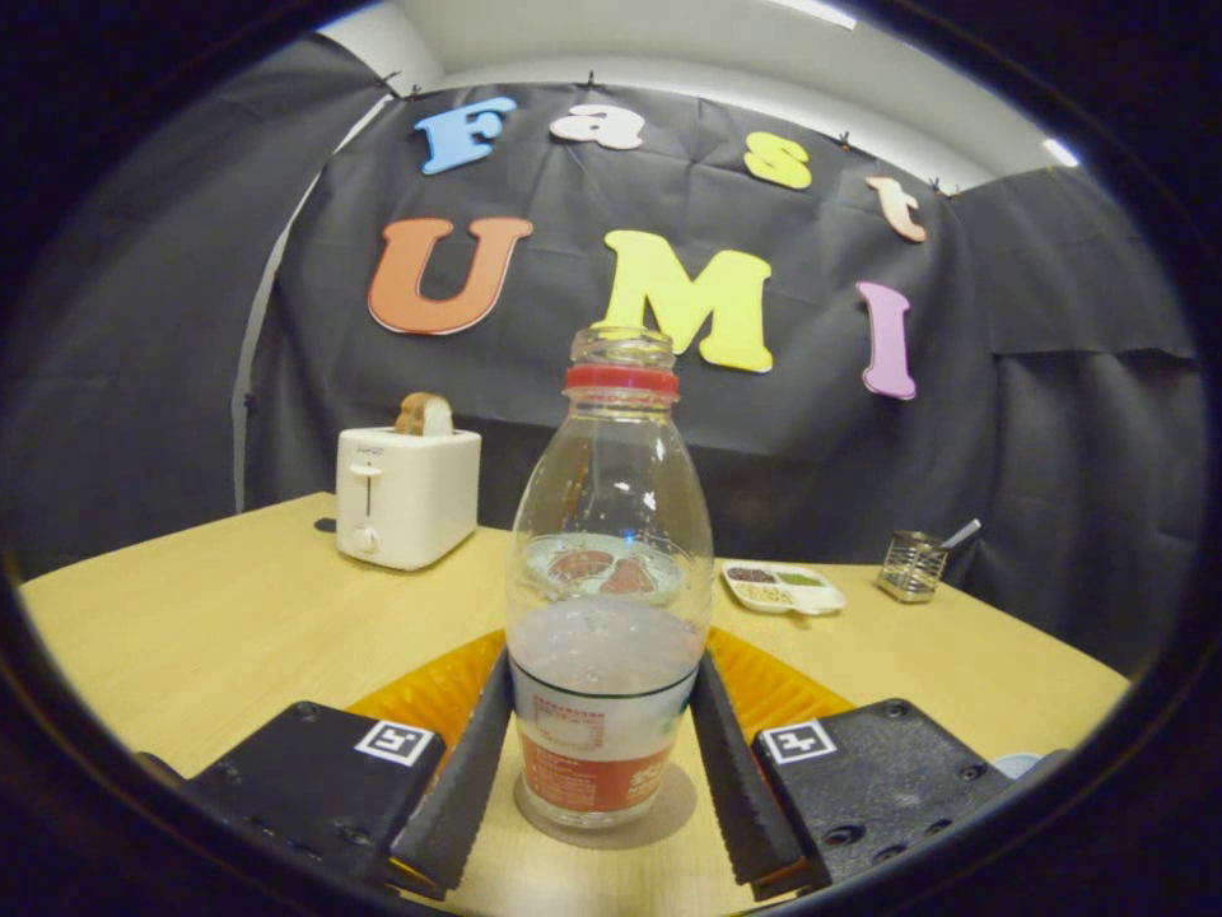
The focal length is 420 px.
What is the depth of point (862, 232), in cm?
71.5
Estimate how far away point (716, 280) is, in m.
0.708
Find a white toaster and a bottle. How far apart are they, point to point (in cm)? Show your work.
White toaster: at (410, 475), depth ≈ 39.3 cm
Bottle: at (614, 530), depth ≈ 10.0 cm
Difference across the image ≈ 19.6 cm
Depth difference = 39.3 − 10.0 = 29.3 cm
Straight-line distance = √(difference across the image² + depth difference²) = √(19.6² + 29.3²) = 35.3 cm
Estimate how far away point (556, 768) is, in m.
0.104
